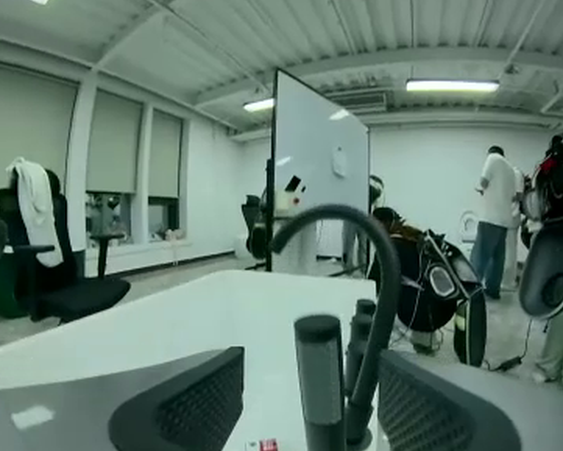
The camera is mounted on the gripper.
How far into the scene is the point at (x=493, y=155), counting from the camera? 188.4 centimetres or so.
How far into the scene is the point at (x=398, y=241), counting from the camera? 123.3 centimetres or so.
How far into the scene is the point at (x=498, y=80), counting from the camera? 182.7 centimetres or so.
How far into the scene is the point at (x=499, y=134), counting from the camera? 267.6 centimetres or so.
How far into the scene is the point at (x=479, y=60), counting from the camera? 176.5 centimetres or so.
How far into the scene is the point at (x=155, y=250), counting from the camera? 335.7 centimetres or so.
